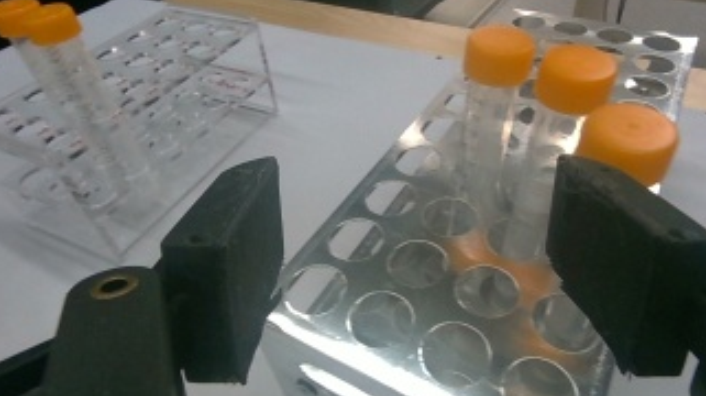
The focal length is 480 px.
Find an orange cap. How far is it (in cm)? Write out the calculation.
Pixel: (630, 139)
Opposite edges: (585, 120), (672, 156)
Apparent size = √((672 − 585)² + (156 − 120)²) = 94 px
Actual size ≈ 2.1 cm
Depth = focal length × actual size / apparent size = 480 × 2.1 / 94 = 10.7 cm
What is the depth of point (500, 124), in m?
0.16
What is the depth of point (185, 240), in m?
0.07
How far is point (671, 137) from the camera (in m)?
0.11
